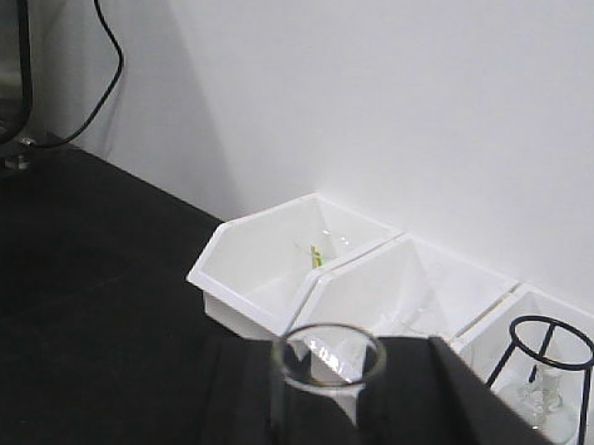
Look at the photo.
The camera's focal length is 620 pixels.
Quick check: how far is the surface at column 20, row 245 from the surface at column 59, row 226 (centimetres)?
approx. 7.4 cm
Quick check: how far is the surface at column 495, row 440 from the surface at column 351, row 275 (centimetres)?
approx. 62.9 cm
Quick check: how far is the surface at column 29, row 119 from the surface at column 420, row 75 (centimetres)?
approx. 69.4 cm
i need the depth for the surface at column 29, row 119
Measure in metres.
approx. 1.083 m
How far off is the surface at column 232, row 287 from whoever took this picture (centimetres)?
approx. 80.5 cm
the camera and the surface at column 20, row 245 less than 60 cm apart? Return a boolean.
false
